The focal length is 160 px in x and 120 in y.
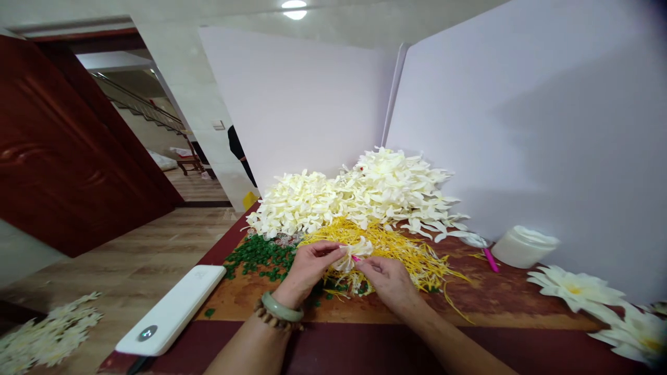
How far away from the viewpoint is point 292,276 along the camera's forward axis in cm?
23.8

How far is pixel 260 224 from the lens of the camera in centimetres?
48.7

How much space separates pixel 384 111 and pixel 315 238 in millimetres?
583

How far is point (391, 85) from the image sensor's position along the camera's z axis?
0.510 meters

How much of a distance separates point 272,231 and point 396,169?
40.2 cm

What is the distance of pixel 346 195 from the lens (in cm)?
54.5

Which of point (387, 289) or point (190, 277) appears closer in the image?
point (387, 289)

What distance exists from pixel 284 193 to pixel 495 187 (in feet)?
2.768

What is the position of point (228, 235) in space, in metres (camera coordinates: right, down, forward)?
(-0.288, 0.188, 0.483)

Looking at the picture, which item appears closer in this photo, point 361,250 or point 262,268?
point 361,250

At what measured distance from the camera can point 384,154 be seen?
0.493 metres

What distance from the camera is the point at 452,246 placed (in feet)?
1.332

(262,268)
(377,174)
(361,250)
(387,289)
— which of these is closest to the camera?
(387,289)

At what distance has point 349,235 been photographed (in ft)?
1.292

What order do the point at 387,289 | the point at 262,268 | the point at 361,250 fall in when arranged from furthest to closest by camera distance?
the point at 262,268 → the point at 361,250 → the point at 387,289

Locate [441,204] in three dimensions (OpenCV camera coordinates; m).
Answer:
(0.340, 0.069, 0.482)

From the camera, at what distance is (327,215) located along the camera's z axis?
44.0 centimetres

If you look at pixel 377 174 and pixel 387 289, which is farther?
pixel 377 174

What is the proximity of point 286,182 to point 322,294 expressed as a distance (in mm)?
361

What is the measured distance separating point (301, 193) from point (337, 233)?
176 millimetres

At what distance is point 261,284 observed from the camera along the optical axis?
0.328m

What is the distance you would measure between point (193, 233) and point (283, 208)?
196.2 cm

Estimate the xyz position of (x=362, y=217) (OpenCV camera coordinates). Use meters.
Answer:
(0.101, 0.108, 0.449)
